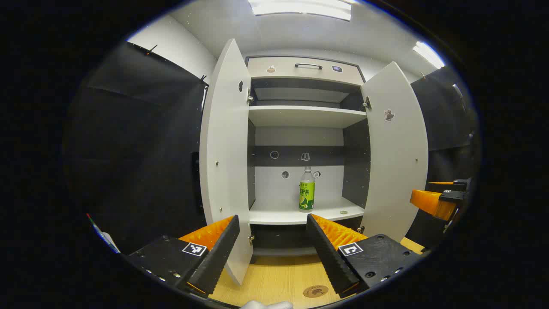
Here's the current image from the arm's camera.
[request] Please tell me the depth of the spot at (276, 111) as seen from the camera.
A. 22.5 cm
B. 94.0 cm
C. 46.0 cm
[reply] C
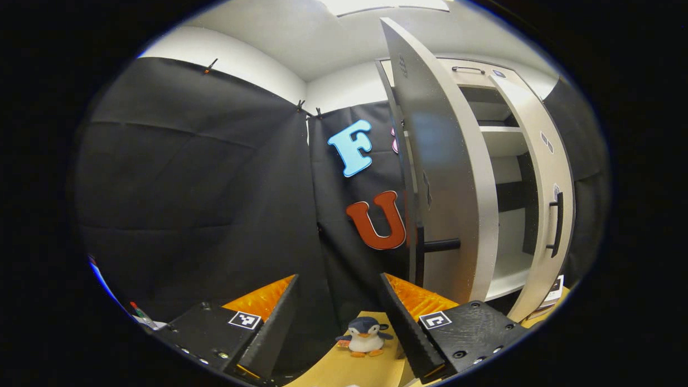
[request] Please tell me the depth of the spot at (349, 151) as seen from the camera.
A. 101.4 cm
B. 63.9 cm
[reply] A
